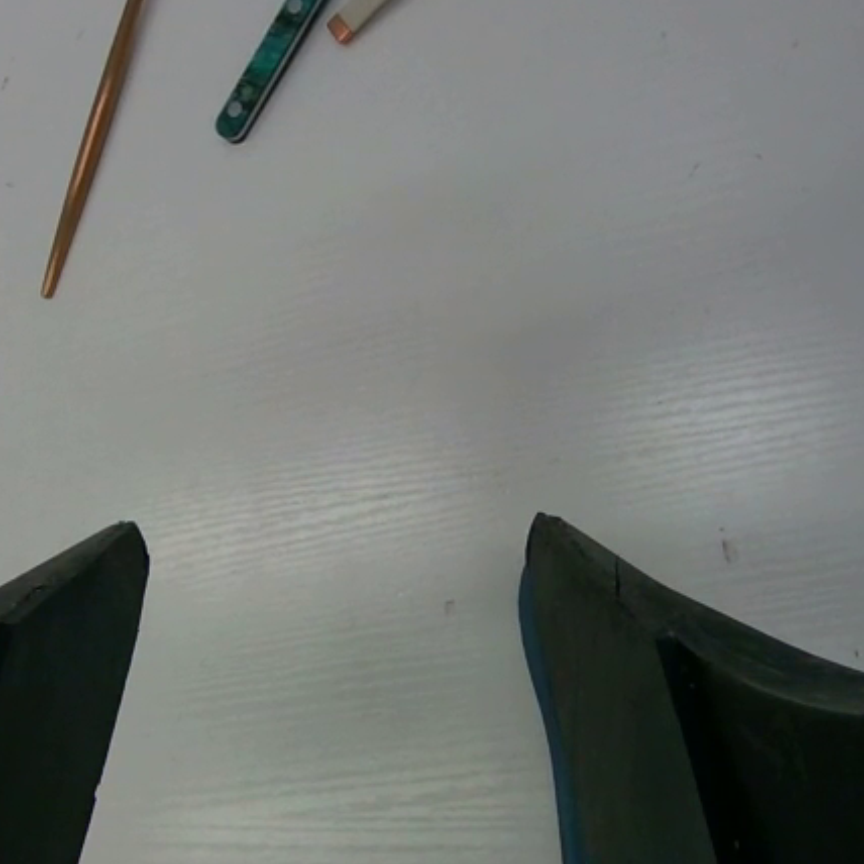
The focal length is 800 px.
With respect to the gripper tips, the lateral displacement of the teal knife at (275, 53) is 1 inch left.
The forward distance from the fingertips along the gripper's pointing direction to the teal knife at (275, 53) is 9 inches.
